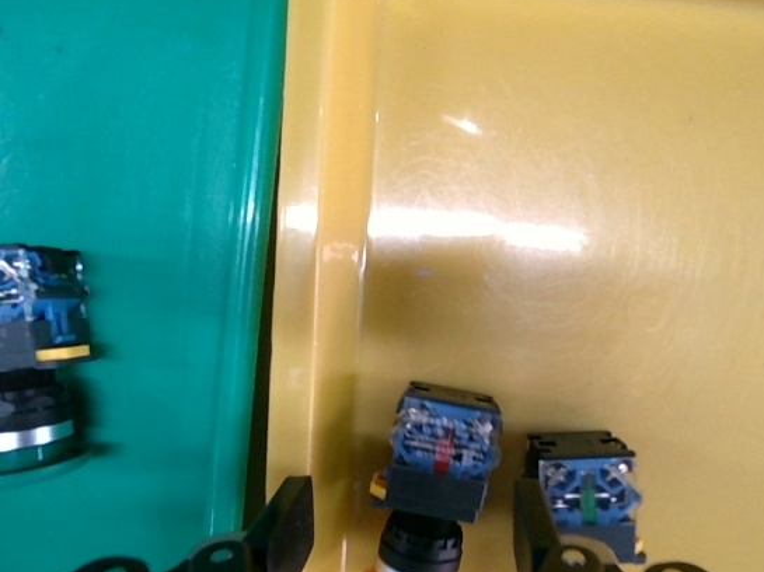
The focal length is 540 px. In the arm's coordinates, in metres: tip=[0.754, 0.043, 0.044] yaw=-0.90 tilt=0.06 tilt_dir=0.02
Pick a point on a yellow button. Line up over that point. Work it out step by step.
Yellow button: at (428, 512)
Where the gripper would land: (417, 485)
Gap right in the image: about 0.003 m
Gap up in the image: about -0.009 m
Image right, in the arm's axes = (cos(yaw), sin(yaw)) = (cos(-0.90), sin(-0.90)) = (0.622, -0.783)
Image up, in the arm's axes = (-sin(yaw), cos(yaw)) = (0.783, 0.622)
Move = gap right * image right + gap up * image up = 0.003 * (0.622, -0.783) + (-0.009) * (0.783, 0.622) = (-0.005, -0.008) m
Goal = tip + move = (0.754, 0.043) + (-0.005, -0.008) = (0.749, 0.035) m
Distance to move = sqrt((-0.005)^2 + (-0.008)^2) = 0.009 m
Already lined up (within 0.02 m)? 0.009 < 0.02, so yes
